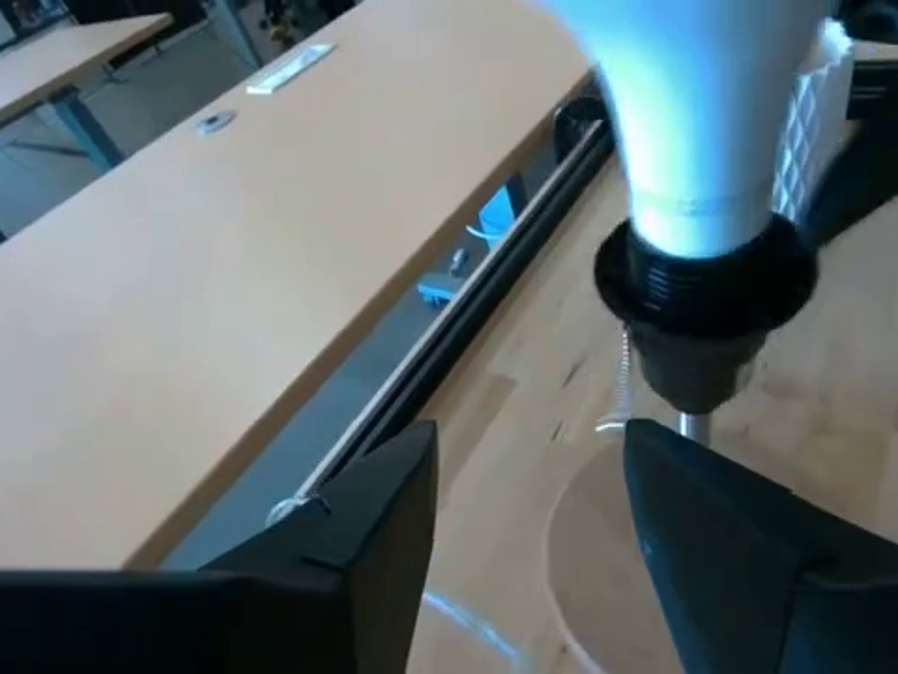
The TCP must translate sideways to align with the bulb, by 3.9 centimetres to the right.
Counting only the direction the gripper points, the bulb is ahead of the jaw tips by 5.5 centimetres.
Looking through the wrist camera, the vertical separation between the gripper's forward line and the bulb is 6.1 centimetres up.
